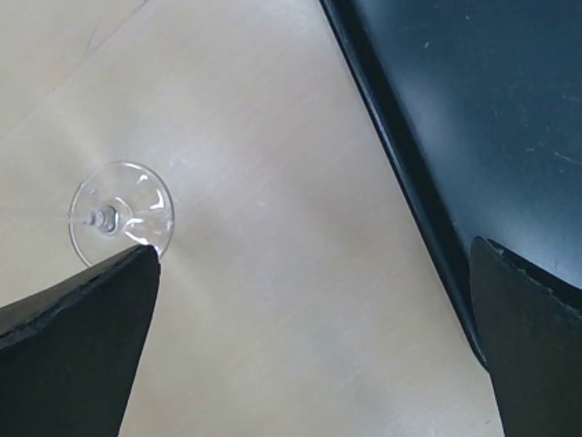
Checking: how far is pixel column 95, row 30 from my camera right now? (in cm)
34.1 cm
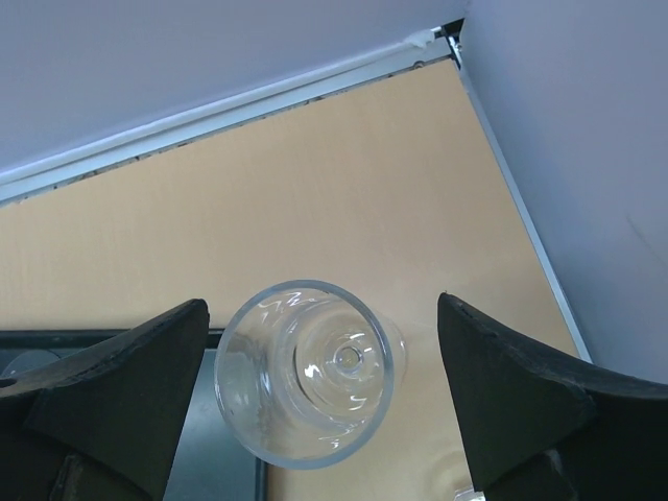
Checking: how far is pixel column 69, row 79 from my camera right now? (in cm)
34.7 cm
